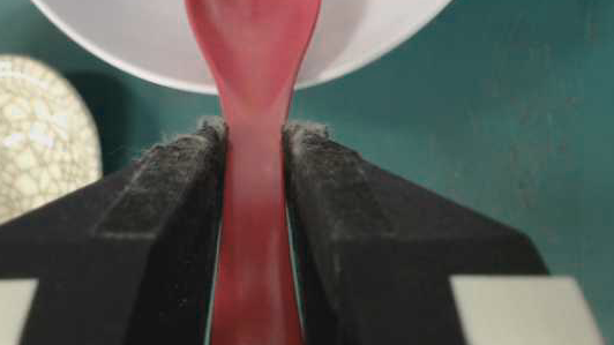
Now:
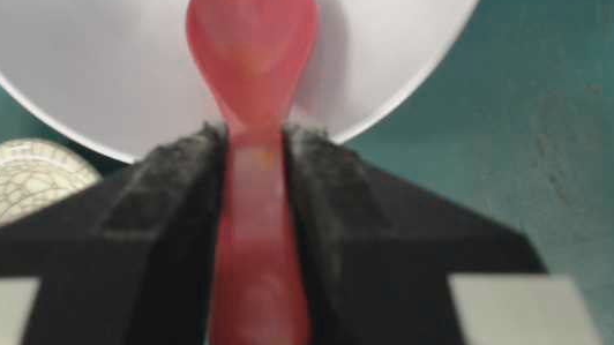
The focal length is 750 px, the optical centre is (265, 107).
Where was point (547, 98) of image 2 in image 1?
[528, 106]
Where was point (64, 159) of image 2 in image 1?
[52, 83]
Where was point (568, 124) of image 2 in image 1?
[544, 133]
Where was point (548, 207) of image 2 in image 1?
[514, 213]
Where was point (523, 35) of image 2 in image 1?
[514, 41]
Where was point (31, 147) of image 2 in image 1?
[22, 64]
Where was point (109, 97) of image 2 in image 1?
[120, 12]
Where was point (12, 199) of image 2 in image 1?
out of view
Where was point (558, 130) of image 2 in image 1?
[533, 138]
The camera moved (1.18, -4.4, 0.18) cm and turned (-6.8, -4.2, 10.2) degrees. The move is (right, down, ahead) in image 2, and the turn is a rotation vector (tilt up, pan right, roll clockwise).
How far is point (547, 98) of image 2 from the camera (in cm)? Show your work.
Same point in image 1: (528, 106)
Lens distortion: small
With the camera's turn undone = (528, 106) rotated by (6.8, 4.2, -10.2) degrees = (582, -38)
Shift in y = -38 - 98 = -136 px
Pixels from centre = -38 - 107 = -145 px
Depth = (focal length * move down - pixels from centre * move ahead) / shift = (750 * (-4.4) - (-145) * 0.18) / (-136) = (-3300 - (-26.1)) / (-136) = -3273.9 / (-136) = 24.1 cm
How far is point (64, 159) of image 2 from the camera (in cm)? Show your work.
Same point in image 1: (52, 83)
Lens distortion: small
With the camera's turn undone = (52, 83) rotated by (6.8, 4.2, -10.2) degrees = (100, 28)
Shift in y = 28 - 159 = -131 px
Pixels from centre = 28 - 107 = -79 px
Depth = (focal length * move down - pixels from centre * move ahead) / shift = (750 * (-4.4) - (-79) * 0.18) / (-131) = (-3300 - (-14.22)) / (-131) = -3285.78 / (-131) = 25.1 cm
